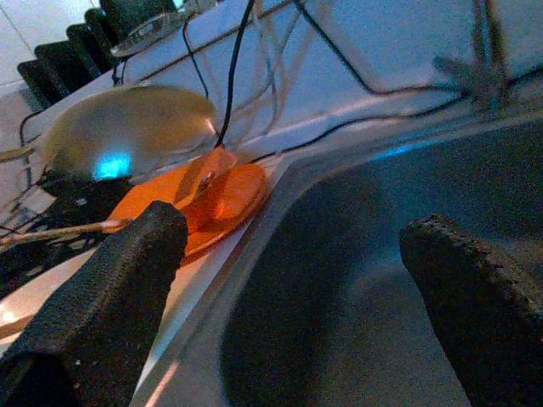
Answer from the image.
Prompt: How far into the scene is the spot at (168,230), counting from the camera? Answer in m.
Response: About 0.088 metres.

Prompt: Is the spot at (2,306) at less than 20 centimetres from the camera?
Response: No.

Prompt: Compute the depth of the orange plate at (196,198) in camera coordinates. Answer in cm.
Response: It's roughly 36.4 centimetres from the lens.

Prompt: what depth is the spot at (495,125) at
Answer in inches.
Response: It's about 13.5 inches away.

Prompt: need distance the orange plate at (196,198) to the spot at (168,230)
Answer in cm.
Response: Somewhere around 28.1 centimetres.

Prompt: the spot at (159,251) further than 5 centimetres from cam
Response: Yes.

